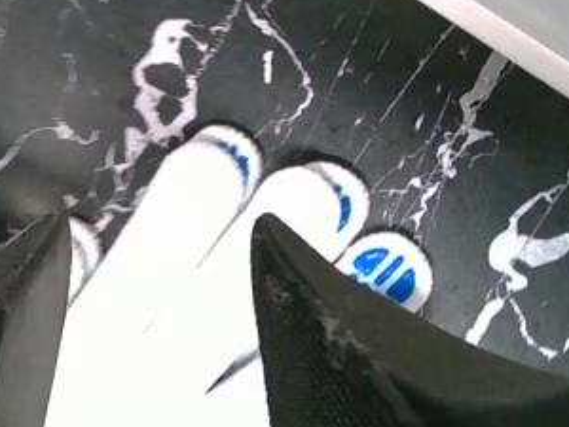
depth from camera for the surface at (359,71)
No need to be exact. I'd say 25 cm.
In the actual world, the surface at (372,224) is how far from the surface at (513,378)? No need to be exact. Straight line: 18 cm.
Say the depth of the surface at (19,44). No need to be exact. 26 cm, roughly.
What distance is the surface at (279,236) from the camera at? No need to be exact. Maybe 13 cm.
Taking depth into account, what's the distance between the surface at (19,44) and the surface at (296,95)? No need to be exact. Just about 10 cm.
The surface at (513,378) nearer to the lens than the surface at (296,95)? yep
